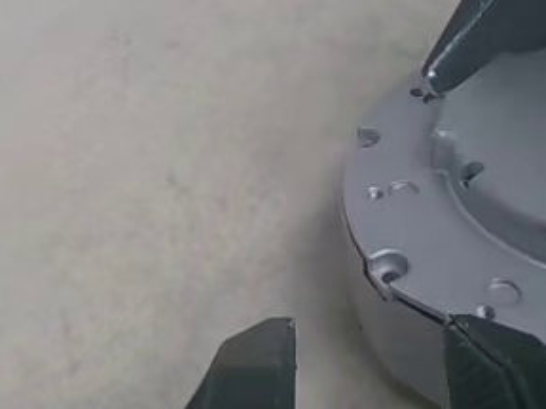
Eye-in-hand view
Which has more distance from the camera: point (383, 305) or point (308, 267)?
point (308, 267)
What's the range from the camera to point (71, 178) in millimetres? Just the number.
186
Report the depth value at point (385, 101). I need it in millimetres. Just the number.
145
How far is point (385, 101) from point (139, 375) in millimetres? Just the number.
71
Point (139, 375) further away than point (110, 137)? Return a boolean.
False
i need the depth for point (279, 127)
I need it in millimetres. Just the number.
189
